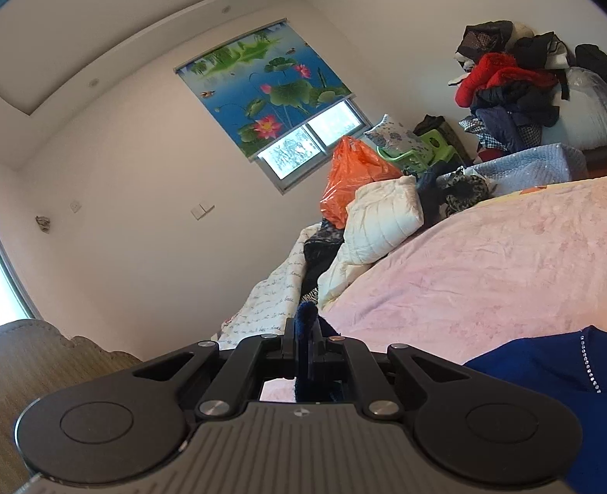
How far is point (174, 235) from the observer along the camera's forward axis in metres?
2.091

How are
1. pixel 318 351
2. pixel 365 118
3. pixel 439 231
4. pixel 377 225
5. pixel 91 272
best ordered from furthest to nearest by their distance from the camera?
pixel 365 118 > pixel 91 272 > pixel 377 225 > pixel 439 231 > pixel 318 351

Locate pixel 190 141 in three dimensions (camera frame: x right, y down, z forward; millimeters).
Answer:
(-920, -868, 2124)

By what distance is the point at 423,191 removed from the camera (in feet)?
3.284

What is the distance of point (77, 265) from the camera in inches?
72.38

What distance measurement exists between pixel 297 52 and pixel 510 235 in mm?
2692

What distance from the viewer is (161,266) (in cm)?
205.7

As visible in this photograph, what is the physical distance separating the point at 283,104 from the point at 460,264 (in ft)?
7.366

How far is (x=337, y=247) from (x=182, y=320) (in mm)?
1544

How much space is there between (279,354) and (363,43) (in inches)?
127.20

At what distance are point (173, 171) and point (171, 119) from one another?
0.468 m

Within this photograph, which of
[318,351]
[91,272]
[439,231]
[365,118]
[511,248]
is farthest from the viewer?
[365,118]

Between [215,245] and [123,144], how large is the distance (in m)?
1.190

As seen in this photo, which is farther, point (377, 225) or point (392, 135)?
point (392, 135)

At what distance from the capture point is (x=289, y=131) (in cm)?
234.5

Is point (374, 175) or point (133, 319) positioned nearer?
point (374, 175)

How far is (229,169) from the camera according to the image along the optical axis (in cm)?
221.3

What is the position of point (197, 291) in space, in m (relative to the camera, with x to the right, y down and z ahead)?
(-0.827, 0.339, 2.126)

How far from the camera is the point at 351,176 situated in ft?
4.044

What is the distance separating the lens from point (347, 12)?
2.230 m

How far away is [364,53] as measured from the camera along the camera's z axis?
8.263ft

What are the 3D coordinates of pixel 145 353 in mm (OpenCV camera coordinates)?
(-1281, 851, 1981)

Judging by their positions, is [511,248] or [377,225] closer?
[511,248]
